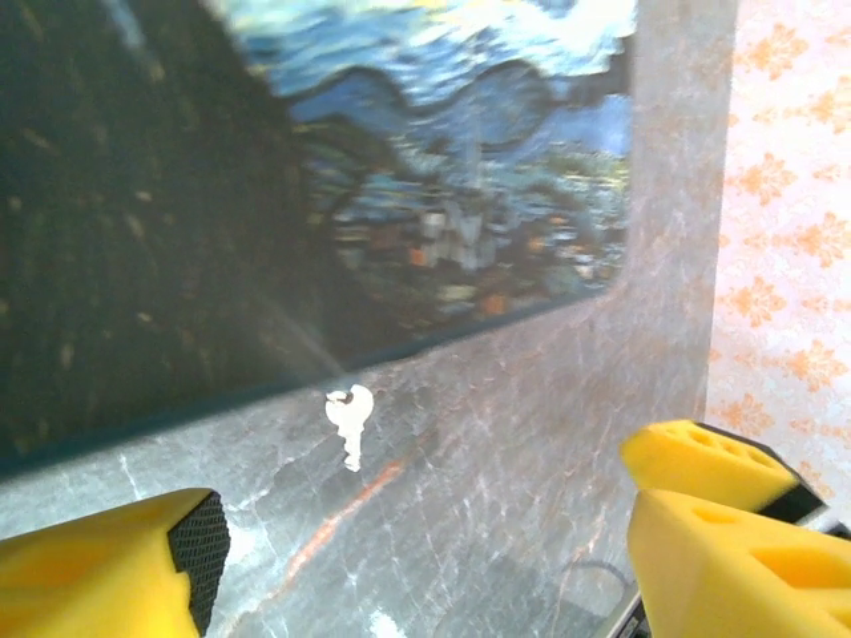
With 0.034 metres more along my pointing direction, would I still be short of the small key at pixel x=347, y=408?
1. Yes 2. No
1. Yes
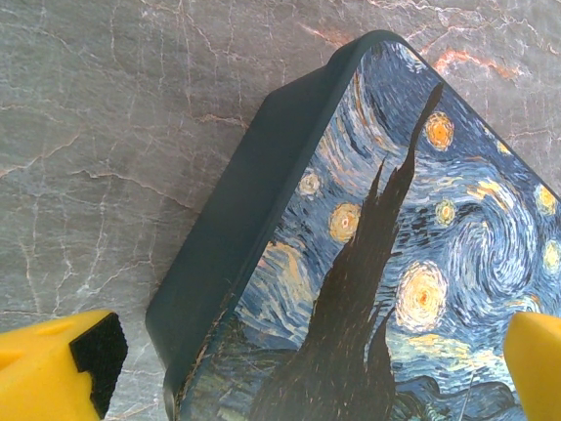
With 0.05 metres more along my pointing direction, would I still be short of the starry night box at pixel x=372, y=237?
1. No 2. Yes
1. No
